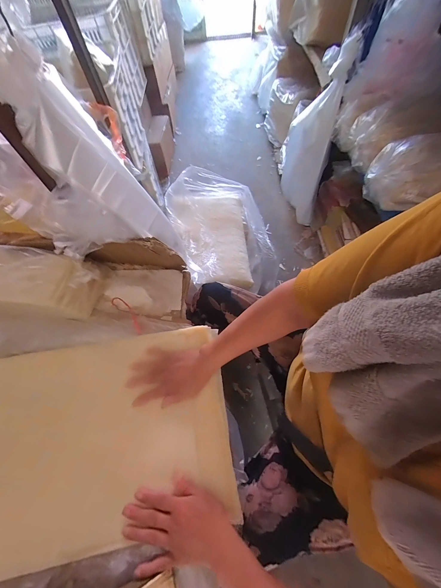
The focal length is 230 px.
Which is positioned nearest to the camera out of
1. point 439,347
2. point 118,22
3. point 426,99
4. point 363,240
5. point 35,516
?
point 439,347

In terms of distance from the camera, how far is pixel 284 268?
115.4 cm

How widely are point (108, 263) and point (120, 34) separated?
3.812 ft

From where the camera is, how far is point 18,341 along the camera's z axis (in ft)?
1.560

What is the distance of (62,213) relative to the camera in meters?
0.417

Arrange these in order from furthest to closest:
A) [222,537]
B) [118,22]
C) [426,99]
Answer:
[118,22], [426,99], [222,537]

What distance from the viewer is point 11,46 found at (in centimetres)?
26.3

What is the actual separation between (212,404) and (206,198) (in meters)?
0.916

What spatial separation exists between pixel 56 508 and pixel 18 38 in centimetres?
65.0

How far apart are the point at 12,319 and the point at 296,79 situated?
71.36 inches

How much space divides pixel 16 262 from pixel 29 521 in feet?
1.477

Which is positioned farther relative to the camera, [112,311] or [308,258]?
[308,258]

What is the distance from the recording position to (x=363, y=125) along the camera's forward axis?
2.341ft

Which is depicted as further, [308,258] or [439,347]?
[308,258]

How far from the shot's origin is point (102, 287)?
0.557 meters

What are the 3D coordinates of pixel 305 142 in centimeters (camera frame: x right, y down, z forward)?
(36.8, -65.8, 98.5)

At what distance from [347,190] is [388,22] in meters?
0.493

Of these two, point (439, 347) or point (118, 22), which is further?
point (118, 22)

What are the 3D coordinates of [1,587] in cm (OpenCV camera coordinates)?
(-31.3, 41.9, 32.5)

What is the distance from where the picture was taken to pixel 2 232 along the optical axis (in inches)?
21.83

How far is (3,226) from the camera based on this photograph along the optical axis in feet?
1.757

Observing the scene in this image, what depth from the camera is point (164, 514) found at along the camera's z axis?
35.1 centimetres

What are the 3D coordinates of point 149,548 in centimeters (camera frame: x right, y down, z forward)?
(-10.6, 38.1, 34.0)
